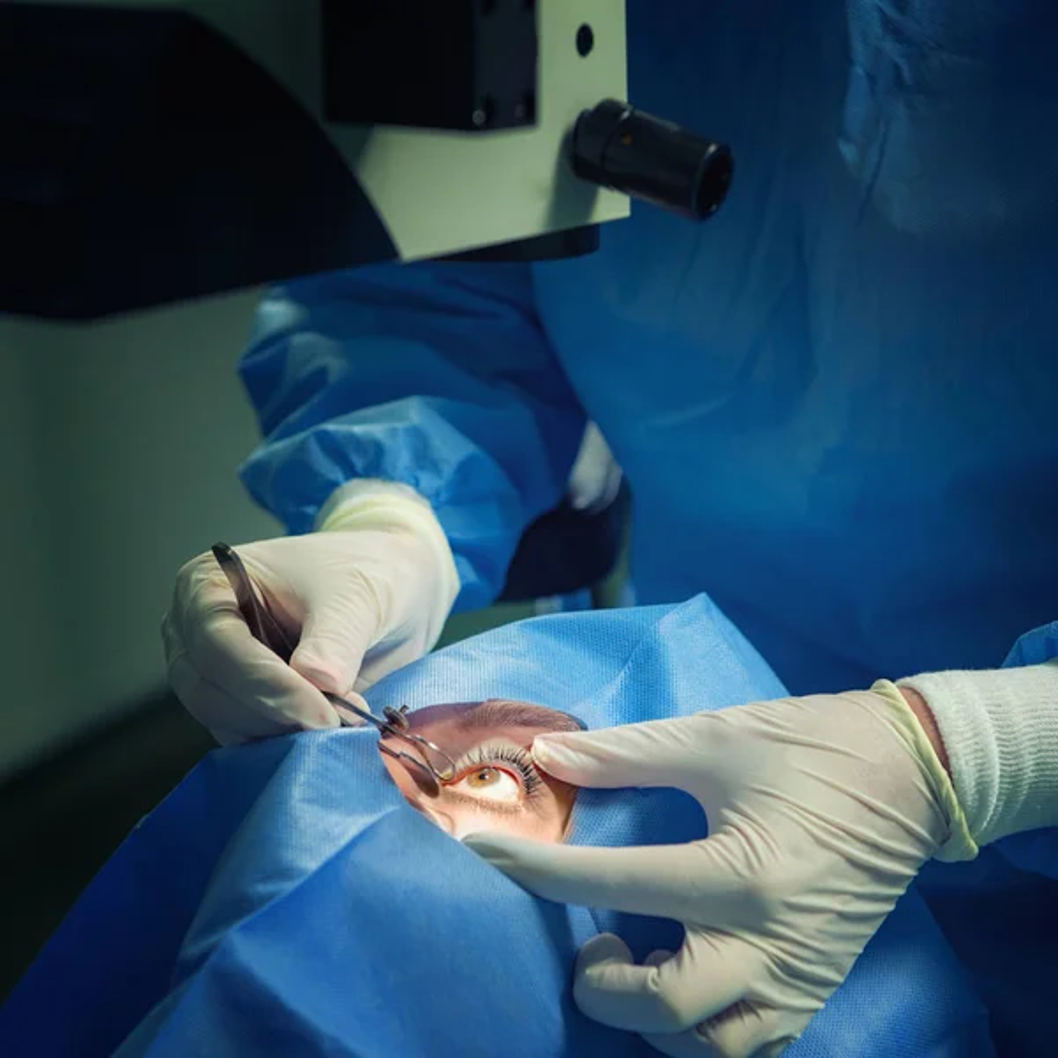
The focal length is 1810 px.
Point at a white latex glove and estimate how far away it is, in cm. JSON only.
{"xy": [755, 863], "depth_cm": 54.9}
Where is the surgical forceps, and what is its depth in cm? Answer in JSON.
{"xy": [286, 649], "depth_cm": 66.3}
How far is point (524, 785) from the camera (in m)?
0.610
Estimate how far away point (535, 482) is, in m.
0.808
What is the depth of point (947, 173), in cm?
64.1
